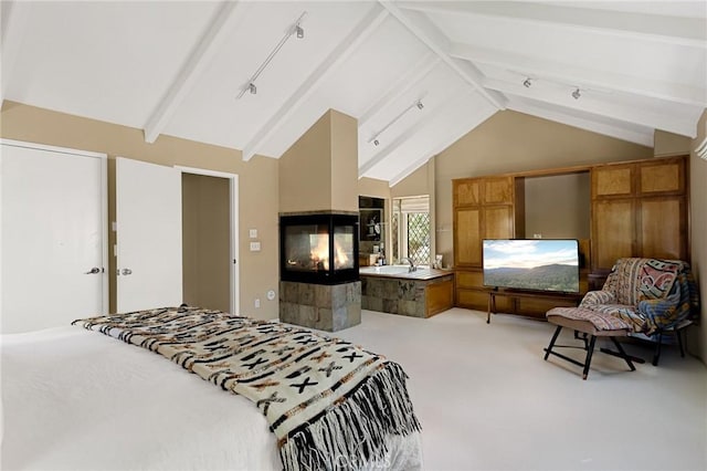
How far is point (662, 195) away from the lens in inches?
159

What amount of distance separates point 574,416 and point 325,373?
200cm

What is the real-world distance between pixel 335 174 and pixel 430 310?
2.42 metres

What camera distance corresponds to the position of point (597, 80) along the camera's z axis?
9.82 feet

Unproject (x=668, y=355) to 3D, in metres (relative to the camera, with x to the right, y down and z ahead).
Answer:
(3.13, 1.19, 3.55)

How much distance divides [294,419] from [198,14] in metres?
3.03

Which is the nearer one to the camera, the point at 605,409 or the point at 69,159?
the point at 605,409

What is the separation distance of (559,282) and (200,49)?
15.5ft

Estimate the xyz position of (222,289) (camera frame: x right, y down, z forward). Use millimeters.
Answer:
(-1781, 729, 4863)

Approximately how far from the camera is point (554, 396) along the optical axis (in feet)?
8.75

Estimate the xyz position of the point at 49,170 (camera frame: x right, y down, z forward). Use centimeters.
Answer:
(-265, -56, 312)

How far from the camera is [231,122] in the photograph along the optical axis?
4.13m

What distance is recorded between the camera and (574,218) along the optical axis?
5242 mm

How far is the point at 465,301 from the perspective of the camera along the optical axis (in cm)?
577

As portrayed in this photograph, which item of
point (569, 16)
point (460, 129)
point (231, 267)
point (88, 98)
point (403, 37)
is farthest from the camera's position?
point (460, 129)

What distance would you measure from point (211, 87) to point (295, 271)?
247cm

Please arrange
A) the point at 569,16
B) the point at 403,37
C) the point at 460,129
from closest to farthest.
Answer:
the point at 569,16 → the point at 403,37 → the point at 460,129

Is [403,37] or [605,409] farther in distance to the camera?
[403,37]

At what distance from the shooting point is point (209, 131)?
4.11 meters

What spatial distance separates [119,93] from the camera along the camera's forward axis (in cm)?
324

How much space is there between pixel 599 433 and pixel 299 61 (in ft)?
12.7

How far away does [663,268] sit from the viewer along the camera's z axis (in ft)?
11.5

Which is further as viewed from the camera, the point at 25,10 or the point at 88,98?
the point at 88,98
